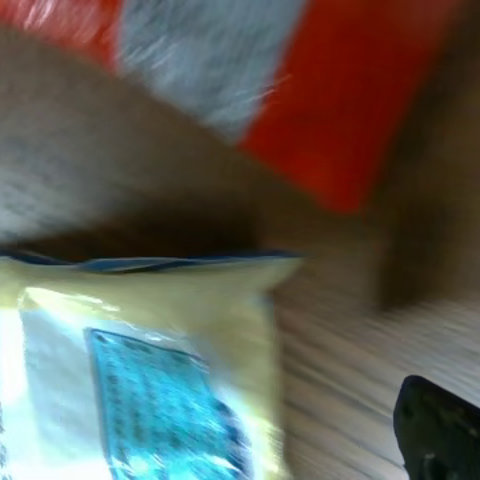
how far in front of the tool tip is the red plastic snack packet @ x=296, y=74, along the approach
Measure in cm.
The red plastic snack packet @ x=296, y=74 is 2.1 centimetres ahead.
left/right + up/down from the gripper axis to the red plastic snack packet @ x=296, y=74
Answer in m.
The in-plane displacement from the gripper axis to the red plastic snack packet @ x=296, y=74 amounts to 0.023 metres right and 0.065 metres up.
